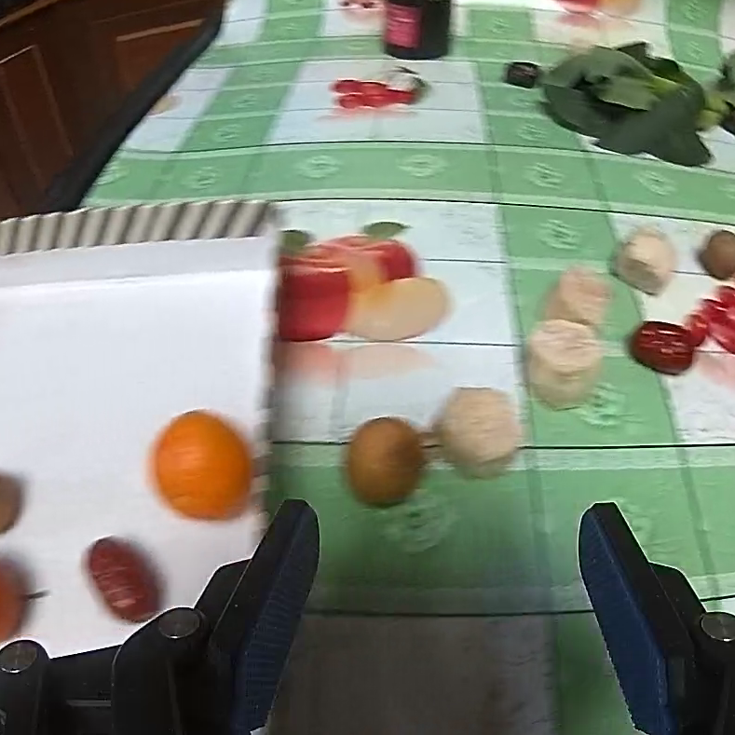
Does the kiwi at <385, 460> measure less than 1 cm from side to side?
A) Yes B) No
B)
Depth reading at the red date at <124, 578>?
A) 6.6 cm B) 14.3 cm
B)
Quick one: depth of the kiwi at <385, 460>?
A) 17.1 cm B) 29.6 cm
A)
Find the real distance, not the image one, between the red date at <124, 578> and the dark jar at <417, 18>.
A) 301.9 cm B) 156.0 cm C) 80.6 cm D) 41.6 cm
D)
